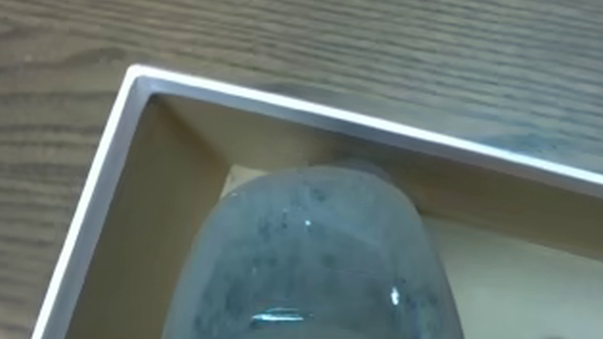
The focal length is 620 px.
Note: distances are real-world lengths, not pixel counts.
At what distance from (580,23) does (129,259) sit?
0.651ft

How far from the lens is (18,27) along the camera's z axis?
28.4 cm

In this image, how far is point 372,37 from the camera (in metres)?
0.262

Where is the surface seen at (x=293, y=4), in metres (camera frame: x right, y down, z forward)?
(-0.003, -0.071, 0.270)

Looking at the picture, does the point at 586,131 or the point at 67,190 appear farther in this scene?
the point at 67,190

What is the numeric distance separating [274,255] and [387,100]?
164 mm

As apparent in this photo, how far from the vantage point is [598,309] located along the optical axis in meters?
0.226

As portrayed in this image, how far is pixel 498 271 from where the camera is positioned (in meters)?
0.233

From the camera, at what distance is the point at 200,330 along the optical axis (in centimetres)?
9.7

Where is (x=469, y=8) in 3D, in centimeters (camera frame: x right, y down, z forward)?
(7.0, -6.7, 25.9)

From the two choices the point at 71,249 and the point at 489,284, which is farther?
the point at 489,284

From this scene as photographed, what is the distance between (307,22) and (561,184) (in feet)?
0.463

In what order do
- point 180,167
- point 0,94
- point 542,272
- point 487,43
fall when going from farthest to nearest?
point 0,94, point 487,43, point 542,272, point 180,167

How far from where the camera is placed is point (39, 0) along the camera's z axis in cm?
28.5

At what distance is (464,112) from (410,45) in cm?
3.6

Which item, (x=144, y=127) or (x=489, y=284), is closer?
(x=144, y=127)

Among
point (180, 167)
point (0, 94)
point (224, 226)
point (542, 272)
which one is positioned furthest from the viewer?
point (0, 94)

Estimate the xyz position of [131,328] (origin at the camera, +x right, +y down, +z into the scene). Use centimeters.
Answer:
(-5.2, 4.8, 18.8)

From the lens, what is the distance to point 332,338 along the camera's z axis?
8.4cm

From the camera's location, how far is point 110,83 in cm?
27.2

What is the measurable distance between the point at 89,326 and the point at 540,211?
0.135 metres

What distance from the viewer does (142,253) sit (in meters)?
0.184

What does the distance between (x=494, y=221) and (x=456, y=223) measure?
0.018 m
